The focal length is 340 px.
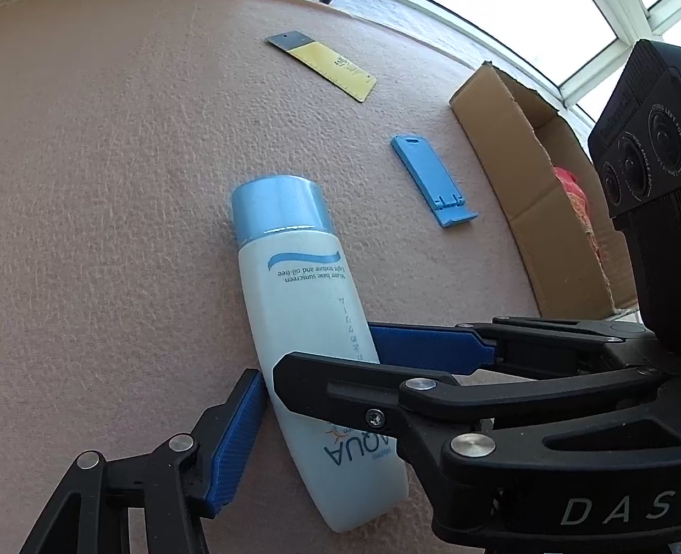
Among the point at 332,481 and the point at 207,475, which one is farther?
the point at 332,481

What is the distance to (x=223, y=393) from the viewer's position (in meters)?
0.12

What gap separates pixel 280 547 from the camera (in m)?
0.10

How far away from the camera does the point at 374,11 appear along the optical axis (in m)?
0.36

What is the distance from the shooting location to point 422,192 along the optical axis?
0.22 metres

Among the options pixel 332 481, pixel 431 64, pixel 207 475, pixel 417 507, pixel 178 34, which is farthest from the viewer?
pixel 431 64

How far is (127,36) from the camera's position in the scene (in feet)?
0.54

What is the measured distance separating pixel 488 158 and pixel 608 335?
0.22m

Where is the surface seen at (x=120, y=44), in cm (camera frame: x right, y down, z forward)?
(-15.7, -16.7, 16.0)

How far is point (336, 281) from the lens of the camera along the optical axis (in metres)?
0.13

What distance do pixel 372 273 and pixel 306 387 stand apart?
90 mm

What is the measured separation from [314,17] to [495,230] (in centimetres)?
27.9

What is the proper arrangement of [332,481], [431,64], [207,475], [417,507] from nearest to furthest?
[207,475] → [332,481] → [417,507] → [431,64]

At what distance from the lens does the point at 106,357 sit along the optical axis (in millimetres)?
103

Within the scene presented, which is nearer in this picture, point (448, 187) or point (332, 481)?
point (332, 481)

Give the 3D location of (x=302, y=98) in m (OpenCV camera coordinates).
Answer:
(-0.026, -0.121, 0.206)

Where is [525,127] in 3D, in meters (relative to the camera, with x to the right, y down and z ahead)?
(0.148, -0.122, 0.225)

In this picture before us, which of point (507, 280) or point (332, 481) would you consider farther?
point (507, 280)

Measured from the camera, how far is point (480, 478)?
38 millimetres

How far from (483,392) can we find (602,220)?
14.61 inches

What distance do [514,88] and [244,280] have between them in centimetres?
34.7

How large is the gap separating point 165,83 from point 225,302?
14.6 cm

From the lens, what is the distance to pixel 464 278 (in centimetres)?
20.3
